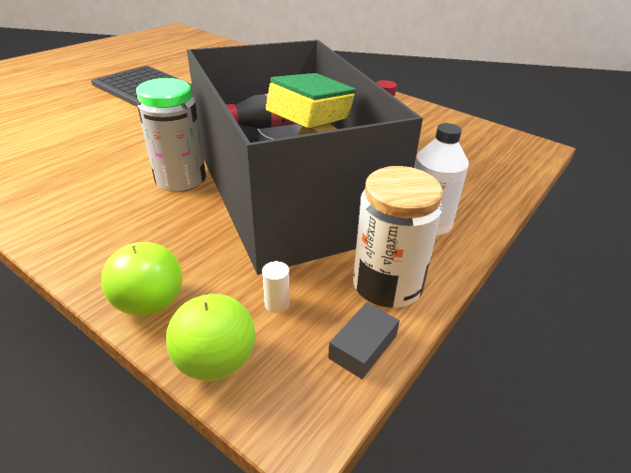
estimated 3D distance, the point at 152,305 to the sponge seen at 309,99: 0.28 m.
nearer to lens (the point at 529,171 / the jar seen at 171,133): The jar seen at 171,133.
the point at 152,305-the point at 50,269 closer to camera: The point at 152,305.
the sponge seen at 309,99 depth: 0.53 m.
the cylinder seen at 276,286 camera depth: 0.48 m.
